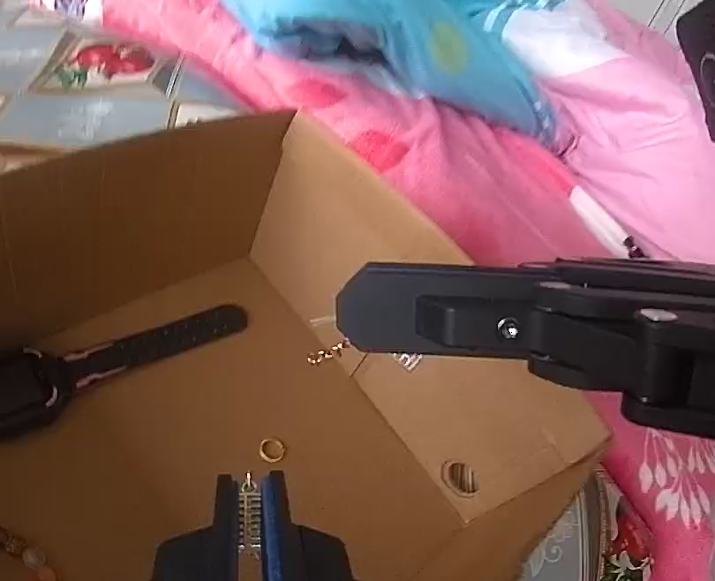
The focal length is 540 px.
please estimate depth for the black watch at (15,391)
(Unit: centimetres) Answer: Around 21.0 centimeters.
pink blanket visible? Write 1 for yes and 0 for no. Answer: 1
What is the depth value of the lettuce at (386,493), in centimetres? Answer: I can't see the lettuce here.
